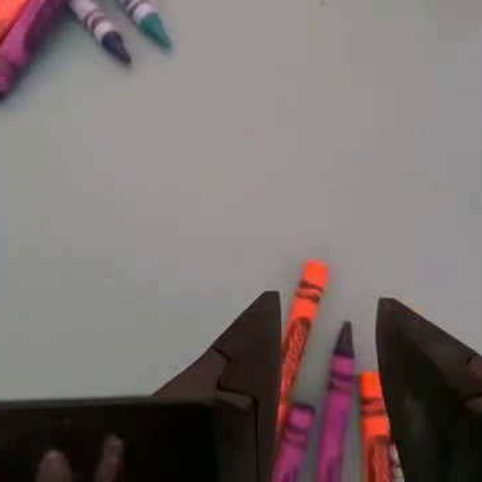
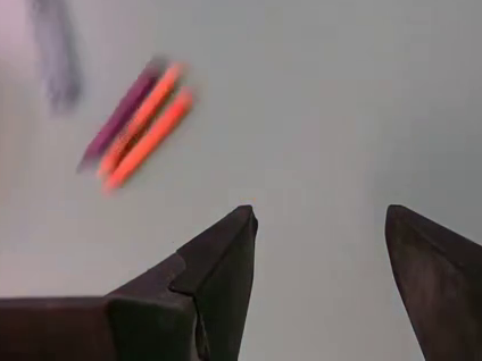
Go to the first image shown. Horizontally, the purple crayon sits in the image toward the right.
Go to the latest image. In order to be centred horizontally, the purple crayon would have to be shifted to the right.
